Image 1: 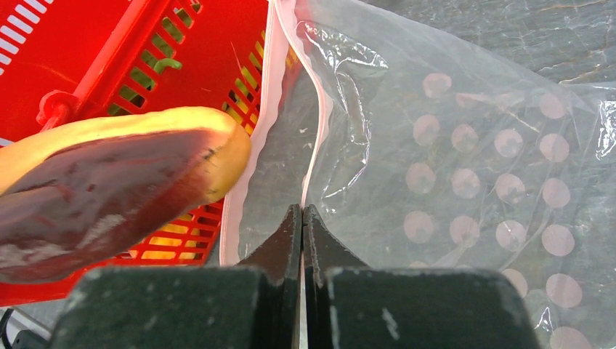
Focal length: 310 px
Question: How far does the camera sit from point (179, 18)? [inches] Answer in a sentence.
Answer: The camera is separated from point (179, 18) by 9.5 inches.

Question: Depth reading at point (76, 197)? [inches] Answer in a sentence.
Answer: The estimated depth of point (76, 197) from the camera is 5.0 inches.

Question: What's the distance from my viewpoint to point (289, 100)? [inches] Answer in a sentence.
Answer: The photo places point (289, 100) at a depth of 17.2 inches.

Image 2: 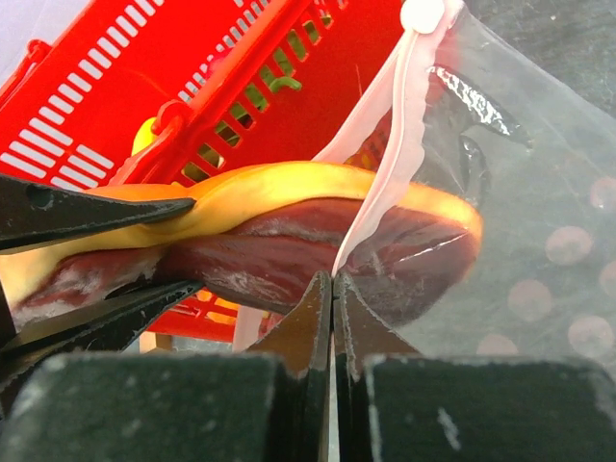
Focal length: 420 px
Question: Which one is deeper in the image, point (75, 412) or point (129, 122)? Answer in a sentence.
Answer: Measured from the camera, the farther of point (129, 122) and point (75, 412) is point (129, 122).

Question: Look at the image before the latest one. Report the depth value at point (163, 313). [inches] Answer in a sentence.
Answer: The estimated depth of point (163, 313) from the camera is 1.2 inches.

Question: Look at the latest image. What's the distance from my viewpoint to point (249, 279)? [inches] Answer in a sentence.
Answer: The camera's distance to point (249, 279) comes out to 7.2 inches.

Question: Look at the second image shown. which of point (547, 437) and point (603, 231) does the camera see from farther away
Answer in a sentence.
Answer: Depth comparison of point (547, 437) and point (603, 231): the farther is point (603, 231).

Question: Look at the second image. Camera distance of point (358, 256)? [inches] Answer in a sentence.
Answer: The camera's distance to point (358, 256) comes out to 6.6 inches.

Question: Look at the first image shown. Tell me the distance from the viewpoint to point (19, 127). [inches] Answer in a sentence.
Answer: The camera is separated from point (19, 127) by 15.8 inches.

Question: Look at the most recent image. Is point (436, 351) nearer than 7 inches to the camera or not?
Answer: No.

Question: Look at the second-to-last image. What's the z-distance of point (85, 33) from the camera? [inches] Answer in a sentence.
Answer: The camera sees point (85, 33) at a depth of 17.1 inches.

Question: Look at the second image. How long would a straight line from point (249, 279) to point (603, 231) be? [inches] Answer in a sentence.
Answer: A straight line from point (249, 279) to point (603, 231) would be 11.4 inches long.

